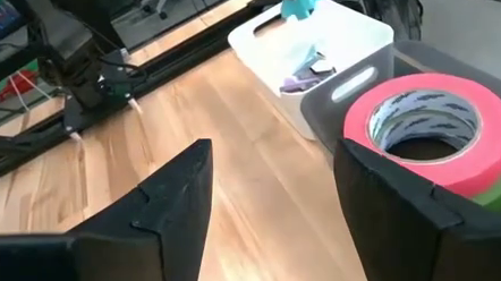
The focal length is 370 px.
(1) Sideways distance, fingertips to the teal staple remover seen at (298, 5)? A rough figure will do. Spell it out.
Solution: Right: three centimetres
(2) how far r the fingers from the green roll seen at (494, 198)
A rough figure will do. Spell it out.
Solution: Twenty-two centimetres
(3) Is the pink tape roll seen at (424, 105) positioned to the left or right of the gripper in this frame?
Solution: Right
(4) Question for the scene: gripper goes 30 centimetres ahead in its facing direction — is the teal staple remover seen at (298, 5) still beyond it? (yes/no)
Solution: No
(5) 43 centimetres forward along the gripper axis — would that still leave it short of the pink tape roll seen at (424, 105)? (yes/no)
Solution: No
